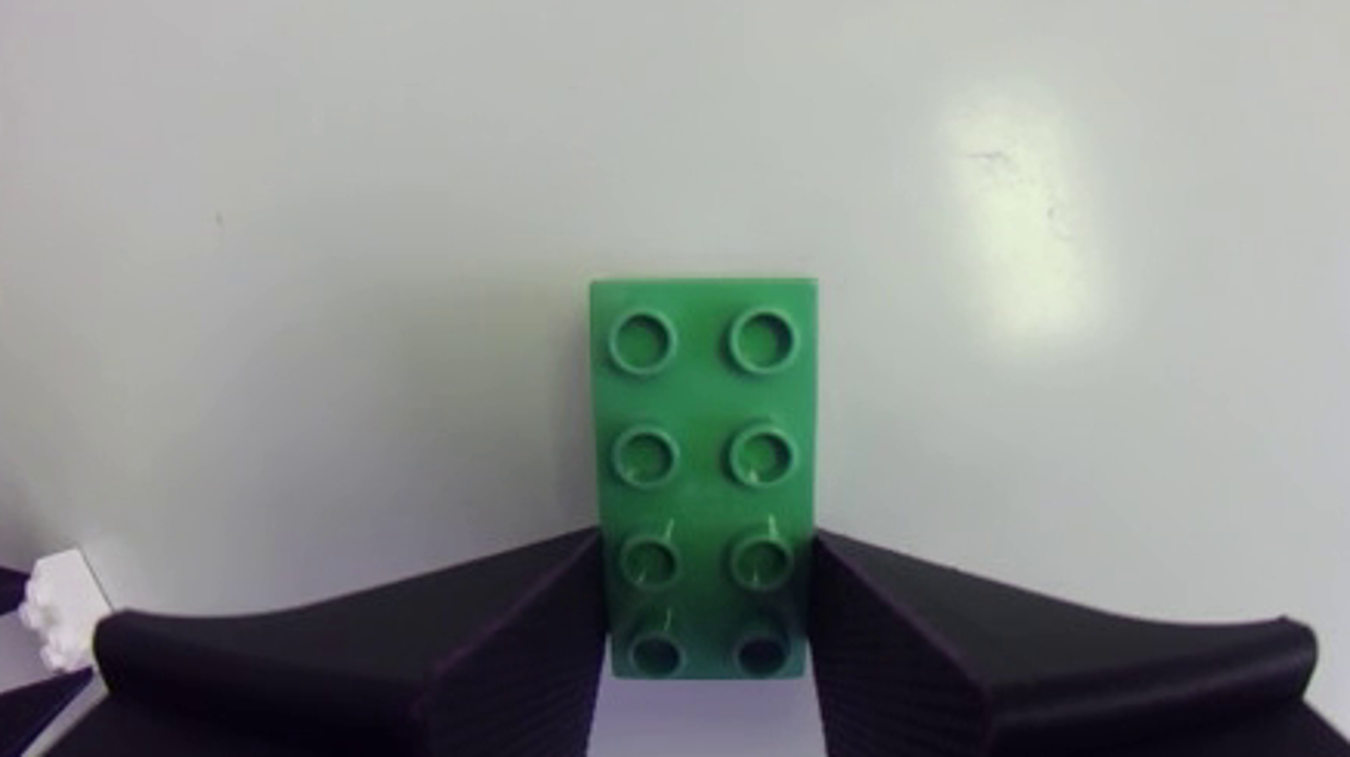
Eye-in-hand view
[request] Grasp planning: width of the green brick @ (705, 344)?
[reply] 3.3 cm.
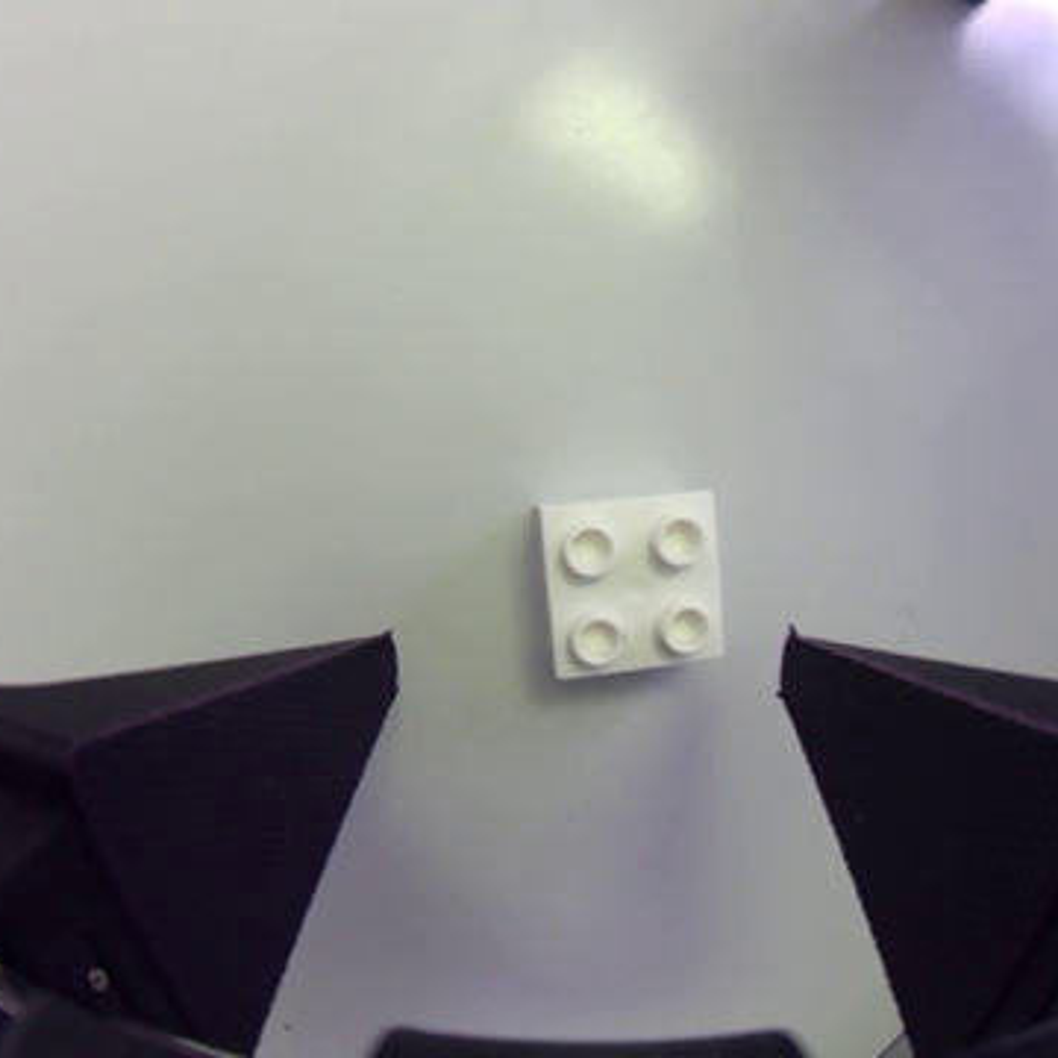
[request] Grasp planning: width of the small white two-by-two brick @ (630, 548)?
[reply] 3.3 cm.
